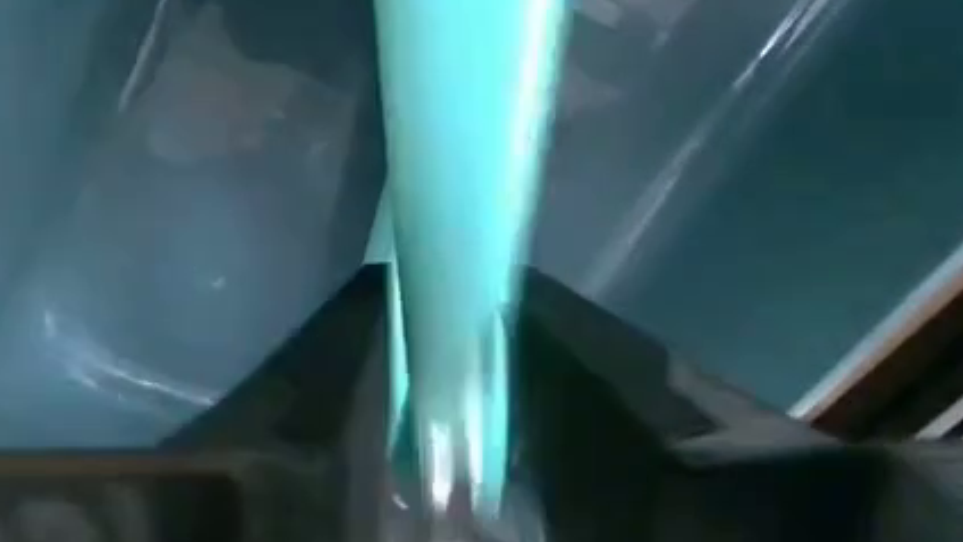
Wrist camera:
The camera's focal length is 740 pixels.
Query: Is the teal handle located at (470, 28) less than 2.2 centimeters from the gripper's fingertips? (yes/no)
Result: no
